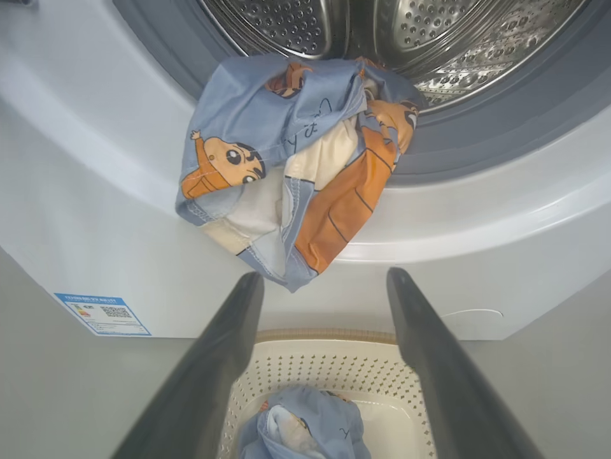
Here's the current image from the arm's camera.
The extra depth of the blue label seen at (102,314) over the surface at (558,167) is 14.7 cm.
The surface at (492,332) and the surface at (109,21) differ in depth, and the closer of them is the surface at (109,21).
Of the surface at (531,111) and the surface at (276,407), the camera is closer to the surface at (531,111).
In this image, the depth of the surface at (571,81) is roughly 18.6 cm.
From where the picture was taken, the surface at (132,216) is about 23.9 cm away.
